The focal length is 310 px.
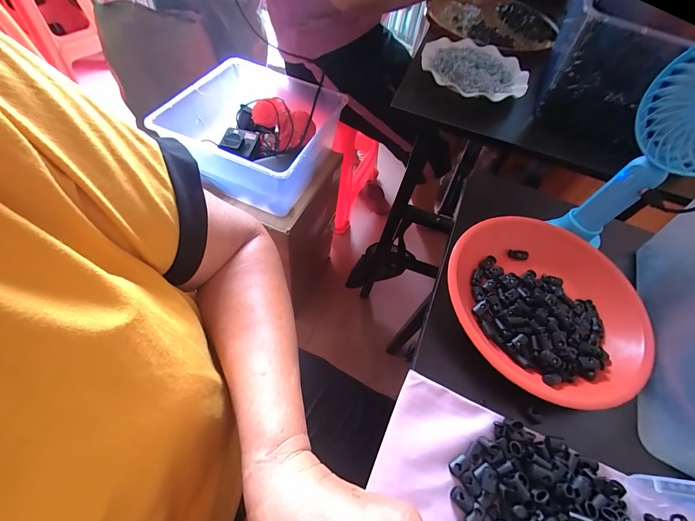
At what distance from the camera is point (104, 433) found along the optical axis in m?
0.151

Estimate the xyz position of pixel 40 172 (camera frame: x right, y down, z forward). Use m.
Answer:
(-0.141, -0.040, 0.143)

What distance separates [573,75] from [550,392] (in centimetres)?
48.5

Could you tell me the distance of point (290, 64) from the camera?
82.8 centimetres

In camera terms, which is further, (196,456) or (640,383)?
(640,383)

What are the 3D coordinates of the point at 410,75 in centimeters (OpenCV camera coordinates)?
(10.8, -31.8, 53.4)

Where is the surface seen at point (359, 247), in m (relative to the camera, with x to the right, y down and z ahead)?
(0.051, -0.057, 1.369)

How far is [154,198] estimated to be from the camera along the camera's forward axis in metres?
0.207

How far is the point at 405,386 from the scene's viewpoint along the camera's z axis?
26.6 cm

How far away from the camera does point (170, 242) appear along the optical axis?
0.720 ft

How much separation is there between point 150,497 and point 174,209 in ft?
0.591

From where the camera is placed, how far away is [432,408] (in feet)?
0.853

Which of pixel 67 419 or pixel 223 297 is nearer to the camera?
pixel 67 419

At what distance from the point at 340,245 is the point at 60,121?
1.154m

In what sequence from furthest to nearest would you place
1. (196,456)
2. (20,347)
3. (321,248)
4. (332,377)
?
1. (321,248)
2. (332,377)
3. (196,456)
4. (20,347)

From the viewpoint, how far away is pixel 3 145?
0.132 metres

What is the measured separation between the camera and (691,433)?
0.829ft

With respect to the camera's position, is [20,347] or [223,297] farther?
[223,297]

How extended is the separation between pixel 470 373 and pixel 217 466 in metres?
0.243

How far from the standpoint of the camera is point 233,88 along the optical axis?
0.747m

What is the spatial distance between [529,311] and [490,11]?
75.5cm

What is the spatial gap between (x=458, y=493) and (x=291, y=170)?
1.583 feet

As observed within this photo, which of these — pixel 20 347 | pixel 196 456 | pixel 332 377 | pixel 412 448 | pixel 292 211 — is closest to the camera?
pixel 20 347
